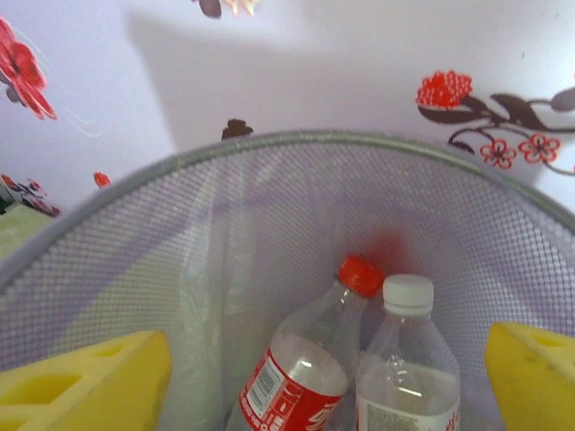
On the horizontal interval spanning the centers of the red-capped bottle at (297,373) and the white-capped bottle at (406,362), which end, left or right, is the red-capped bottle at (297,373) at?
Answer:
left
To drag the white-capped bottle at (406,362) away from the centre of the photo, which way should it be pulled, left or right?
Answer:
right
